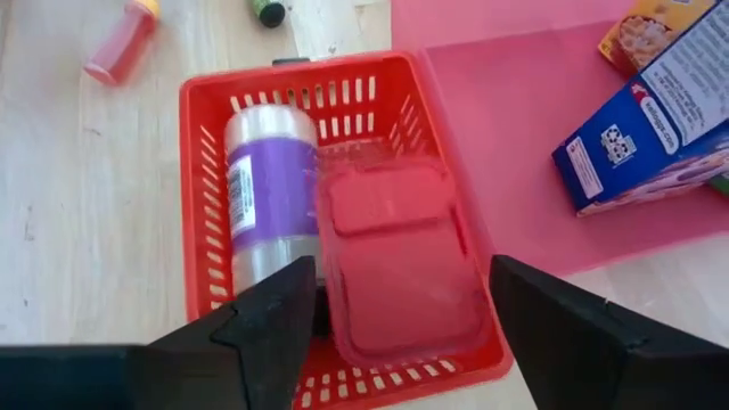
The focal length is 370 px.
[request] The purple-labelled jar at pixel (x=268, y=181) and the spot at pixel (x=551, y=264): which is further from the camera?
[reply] Between the spot at pixel (x=551, y=264) and the purple-labelled jar at pixel (x=268, y=181), the one that lies farther from the camera is the spot at pixel (x=551, y=264).
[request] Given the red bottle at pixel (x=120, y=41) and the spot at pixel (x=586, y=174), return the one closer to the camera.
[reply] Of the two, the red bottle at pixel (x=120, y=41) and the spot at pixel (x=586, y=174), the one nearest the camera is the spot at pixel (x=586, y=174).
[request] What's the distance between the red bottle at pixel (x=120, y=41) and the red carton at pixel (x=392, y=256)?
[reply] Going straight from the red bottle at pixel (x=120, y=41) to the red carton at pixel (x=392, y=256) covers 23.5 cm.
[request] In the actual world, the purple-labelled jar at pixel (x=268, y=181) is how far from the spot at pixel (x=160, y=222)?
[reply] The purple-labelled jar at pixel (x=268, y=181) and the spot at pixel (x=160, y=222) sit about 8.4 cm from each other.
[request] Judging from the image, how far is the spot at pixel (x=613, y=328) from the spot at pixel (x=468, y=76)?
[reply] The direct distance between the spot at pixel (x=613, y=328) and the spot at pixel (x=468, y=76) works out to 22.2 cm.
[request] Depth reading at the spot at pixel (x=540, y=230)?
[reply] The range from the camera to the spot at pixel (x=540, y=230) is 21.2 cm.
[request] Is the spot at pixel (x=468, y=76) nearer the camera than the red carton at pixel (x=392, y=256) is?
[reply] no
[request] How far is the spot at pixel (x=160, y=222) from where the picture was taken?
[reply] Measured from the camera, the spot at pixel (x=160, y=222) is 20.4 cm away.
